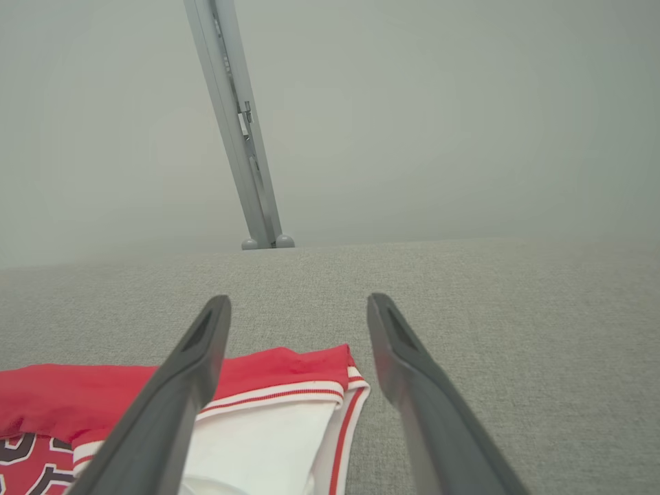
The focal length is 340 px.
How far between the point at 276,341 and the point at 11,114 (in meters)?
0.802

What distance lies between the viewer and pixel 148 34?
1.760 feet

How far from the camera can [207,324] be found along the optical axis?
0.295ft

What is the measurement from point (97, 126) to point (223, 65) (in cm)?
29.5

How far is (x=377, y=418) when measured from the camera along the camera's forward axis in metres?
0.203

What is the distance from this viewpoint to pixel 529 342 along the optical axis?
0.252 m

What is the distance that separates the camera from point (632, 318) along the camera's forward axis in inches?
10.51

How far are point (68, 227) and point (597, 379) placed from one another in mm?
981

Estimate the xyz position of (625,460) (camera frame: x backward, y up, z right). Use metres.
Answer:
(-0.177, -0.106, 0.147)

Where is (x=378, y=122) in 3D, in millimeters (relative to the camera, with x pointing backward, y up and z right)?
(-588, 211, 80)

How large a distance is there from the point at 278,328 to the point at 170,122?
0.523 metres

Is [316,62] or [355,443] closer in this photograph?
[355,443]

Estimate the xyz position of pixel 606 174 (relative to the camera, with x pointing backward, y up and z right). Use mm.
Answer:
(-591, 119, 448)

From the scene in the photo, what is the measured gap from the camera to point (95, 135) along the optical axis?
0.638m

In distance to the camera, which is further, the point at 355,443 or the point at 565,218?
the point at 565,218

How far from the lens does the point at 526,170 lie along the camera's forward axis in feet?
1.978

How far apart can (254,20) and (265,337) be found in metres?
0.506

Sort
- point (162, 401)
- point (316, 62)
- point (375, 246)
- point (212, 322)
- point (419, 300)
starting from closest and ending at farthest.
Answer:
point (162, 401), point (212, 322), point (419, 300), point (375, 246), point (316, 62)

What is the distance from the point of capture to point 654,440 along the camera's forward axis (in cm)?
18.5

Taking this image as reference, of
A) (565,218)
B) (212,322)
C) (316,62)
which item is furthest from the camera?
(565,218)

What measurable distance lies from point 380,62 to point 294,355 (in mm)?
487

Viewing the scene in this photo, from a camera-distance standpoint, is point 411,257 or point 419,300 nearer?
point 419,300

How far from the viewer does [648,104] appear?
529 millimetres
